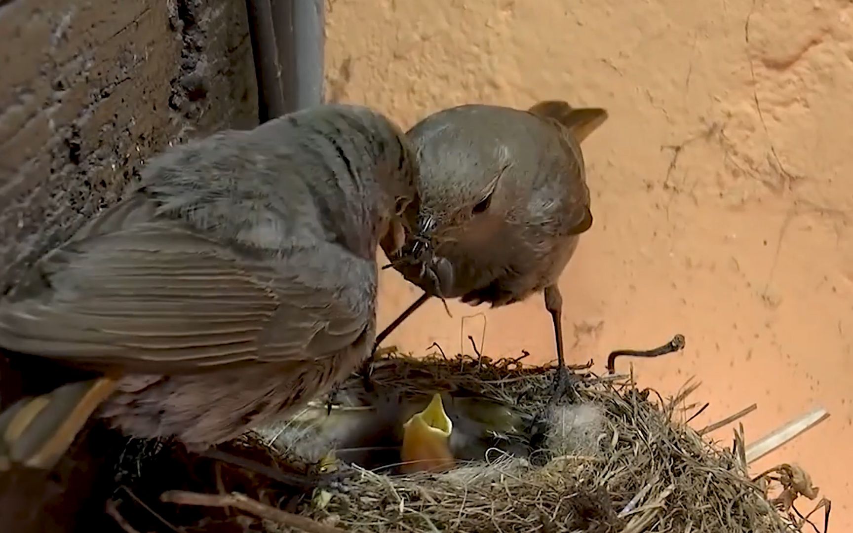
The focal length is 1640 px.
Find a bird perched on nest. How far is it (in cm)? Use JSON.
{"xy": [497, 207], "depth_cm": 37.0}
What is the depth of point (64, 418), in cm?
27.2
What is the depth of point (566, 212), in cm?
38.2
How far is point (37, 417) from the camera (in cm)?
27.0
